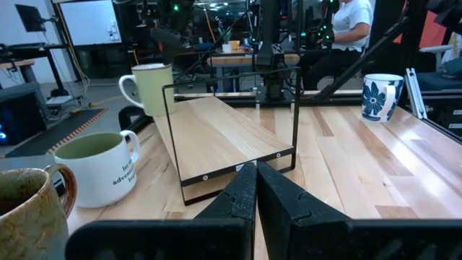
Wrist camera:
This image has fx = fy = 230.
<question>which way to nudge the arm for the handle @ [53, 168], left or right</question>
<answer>left</answer>
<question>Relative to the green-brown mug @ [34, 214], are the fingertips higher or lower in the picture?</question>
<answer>higher</answer>
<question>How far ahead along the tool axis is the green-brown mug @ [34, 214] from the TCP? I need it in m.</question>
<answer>0.070m</answer>
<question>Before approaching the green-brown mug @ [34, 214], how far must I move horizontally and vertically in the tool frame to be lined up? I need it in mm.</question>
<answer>186mm to the left; 82mm down</answer>
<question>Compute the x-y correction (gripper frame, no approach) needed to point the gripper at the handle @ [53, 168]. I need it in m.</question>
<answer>0.219m to the left; 0.075m down</answer>
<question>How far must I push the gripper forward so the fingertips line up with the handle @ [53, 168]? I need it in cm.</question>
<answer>14.1cm</answer>
